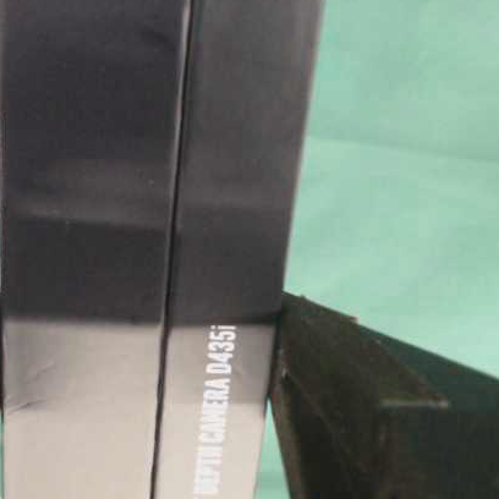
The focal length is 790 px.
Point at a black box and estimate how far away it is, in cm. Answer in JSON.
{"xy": [157, 228], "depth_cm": 13.4}
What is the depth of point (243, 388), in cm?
14.7
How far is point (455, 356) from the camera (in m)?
0.446
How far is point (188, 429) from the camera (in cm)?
15.1
